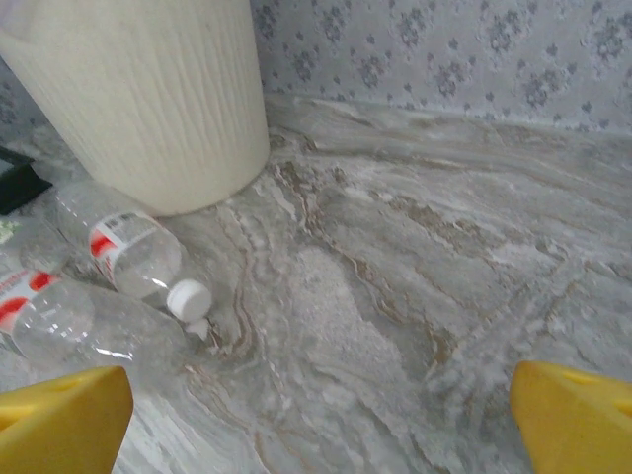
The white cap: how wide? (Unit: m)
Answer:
0.035 meters
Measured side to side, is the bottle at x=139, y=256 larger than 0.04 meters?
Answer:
yes
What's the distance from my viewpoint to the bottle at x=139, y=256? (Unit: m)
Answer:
0.321 meters
